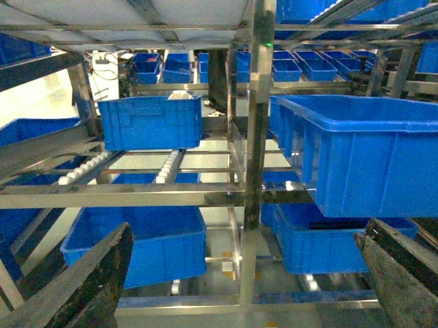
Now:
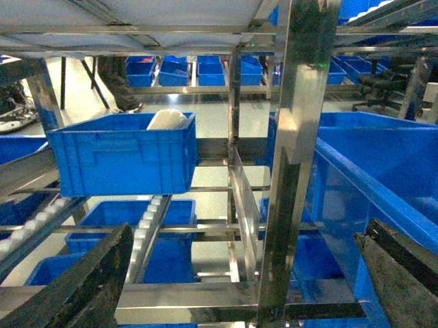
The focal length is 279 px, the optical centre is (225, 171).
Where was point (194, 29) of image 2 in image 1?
[205, 26]
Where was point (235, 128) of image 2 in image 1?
[233, 110]
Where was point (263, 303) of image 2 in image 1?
[248, 190]
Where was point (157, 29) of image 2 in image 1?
[180, 27]
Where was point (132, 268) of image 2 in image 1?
[165, 180]
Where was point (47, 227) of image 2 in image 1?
[99, 167]
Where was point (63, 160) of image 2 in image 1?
[108, 122]
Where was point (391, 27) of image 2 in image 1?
[331, 25]
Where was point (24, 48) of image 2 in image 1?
[79, 43]
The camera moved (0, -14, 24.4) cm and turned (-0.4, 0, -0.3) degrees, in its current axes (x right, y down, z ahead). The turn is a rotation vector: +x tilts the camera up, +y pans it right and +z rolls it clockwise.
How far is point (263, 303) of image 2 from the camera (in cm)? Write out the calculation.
Same point in image 1: (248, 190)
Lens distortion: small
With the camera's turn undone = (248, 190) rotated by (0.4, 0, 0.3) degrees = (248, 188)
Shift in y = 188 − 303 = -115 px
Pixels from centre = 188 − 171 = 17 px
Depth = (focal length × move down − pixels from centre × move ahead) ÷ shift = (279 × (-14) − 17 × 24.4) ÷ (-115) = (-3906 − 414.8) ÷ (-115) = -4320.8 ÷ (-115) = 37.6 cm
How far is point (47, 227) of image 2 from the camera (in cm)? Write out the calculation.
Same point in image 1: (99, 167)
Lens distortion: small
With the camera's turn undone = (99, 167) rotated by (0.4, 0, 0.3) degrees = (99, 164)
Shift in y = 164 − 227 = -63 px
Pixels from centre = 164 − 171 = -7 px
Depth = (focal length × move down − pixels from centre × move ahead) ÷ shift = (279 × (-14) − (-7) × 24.4) ÷ (-63) = (-3906 − (-170.8)) ÷ (-63) = -3735.2 ÷ (-63) = 59.3 cm
